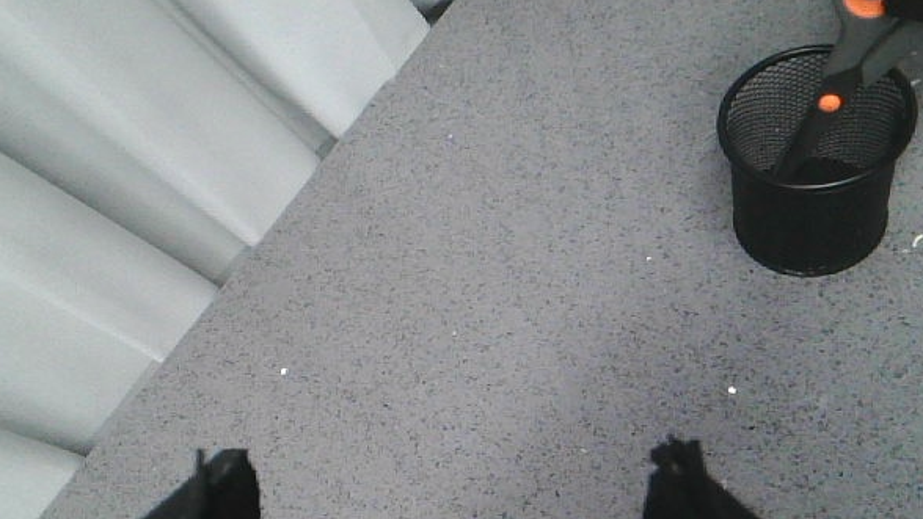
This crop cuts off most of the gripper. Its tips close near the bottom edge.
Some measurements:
fingertips to the scissors at pixel column 886, row 25, forward component along the tool axis only? (in centimeters)
Answer: 25.8 cm.
Lining up with the scissors at pixel column 886, row 25 — what's the left/right and up/down move for the gripper? (in centimeters)
Answer: Right: 19.2 cm, up: 6.0 cm.
